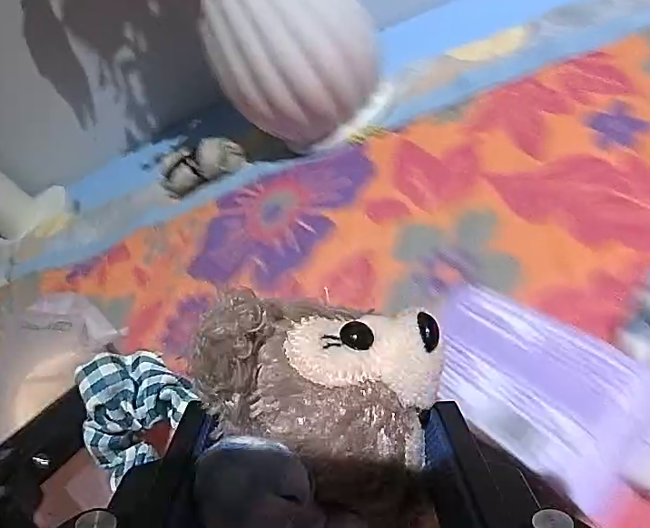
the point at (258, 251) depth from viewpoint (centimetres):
29
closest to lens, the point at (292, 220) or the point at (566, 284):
point at (566, 284)
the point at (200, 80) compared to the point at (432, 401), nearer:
point at (432, 401)
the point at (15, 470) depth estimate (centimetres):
13
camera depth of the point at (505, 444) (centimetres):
14
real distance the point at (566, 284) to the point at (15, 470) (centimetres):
19
